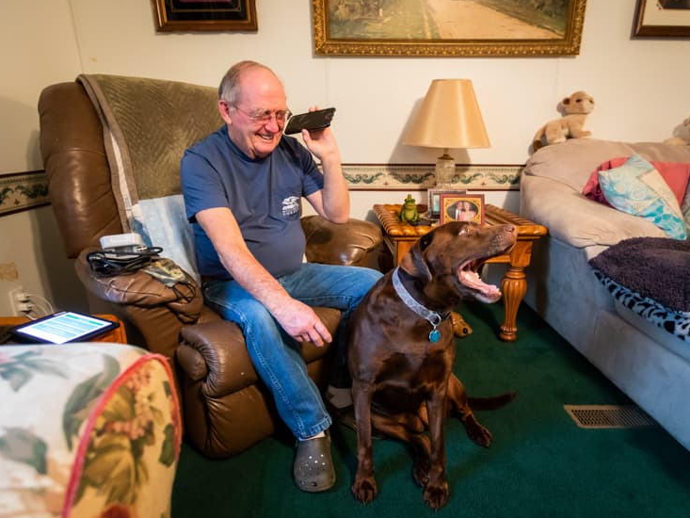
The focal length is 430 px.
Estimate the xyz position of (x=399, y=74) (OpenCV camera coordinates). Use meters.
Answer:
(0.30, -1.03, 2.41)

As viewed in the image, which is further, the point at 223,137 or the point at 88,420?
the point at 223,137

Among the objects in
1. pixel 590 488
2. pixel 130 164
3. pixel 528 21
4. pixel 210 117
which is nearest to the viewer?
pixel 590 488

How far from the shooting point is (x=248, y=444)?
1.43m

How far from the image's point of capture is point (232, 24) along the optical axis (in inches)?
89.2

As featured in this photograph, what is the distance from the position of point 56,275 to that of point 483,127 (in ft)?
7.32

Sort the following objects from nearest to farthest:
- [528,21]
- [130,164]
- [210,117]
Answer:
[130,164] < [210,117] < [528,21]

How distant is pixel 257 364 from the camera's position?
4.23 ft

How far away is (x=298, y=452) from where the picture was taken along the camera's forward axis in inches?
52.8

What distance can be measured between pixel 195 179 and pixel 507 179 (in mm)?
1970

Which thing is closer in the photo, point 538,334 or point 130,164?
point 130,164

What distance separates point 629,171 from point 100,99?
7.51ft

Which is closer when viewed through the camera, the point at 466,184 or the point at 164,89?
the point at 164,89

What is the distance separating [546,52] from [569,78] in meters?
0.21

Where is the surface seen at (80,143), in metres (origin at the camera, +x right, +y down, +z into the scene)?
(-0.97, -0.42, 1.56)

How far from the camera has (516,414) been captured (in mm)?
1659

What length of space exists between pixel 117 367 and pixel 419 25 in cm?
239

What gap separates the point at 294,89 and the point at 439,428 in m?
1.94

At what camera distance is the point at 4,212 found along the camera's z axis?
1744 millimetres

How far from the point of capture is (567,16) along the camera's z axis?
2.31 m

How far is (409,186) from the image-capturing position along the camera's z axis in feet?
8.64

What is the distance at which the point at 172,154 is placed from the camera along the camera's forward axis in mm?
1792

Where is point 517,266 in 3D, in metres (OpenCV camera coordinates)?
(0.83, 0.03, 2.08)
